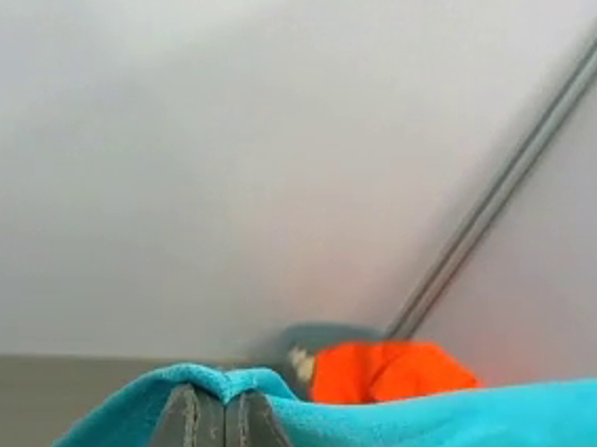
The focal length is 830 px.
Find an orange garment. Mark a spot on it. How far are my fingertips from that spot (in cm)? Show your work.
Where the fingertips would meet: at (221, 393), depth ≈ 14.9 cm
Orange garment: at (353, 372), depth ≈ 104.9 cm
Forward = object depth - fingertip depth = 104.9 - 14.9 = 90.0 cm
Right of the fingertips ≈ 14.6 cm
Down from the fingertips ≈ 8.4 cm
Straight-line distance = √(forward² + right² + down²) = √(90.0² + 14.6² + 8.4²) = 91.6 cm
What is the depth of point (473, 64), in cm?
96.2
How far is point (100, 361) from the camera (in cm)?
103.5
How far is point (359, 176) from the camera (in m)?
1.013
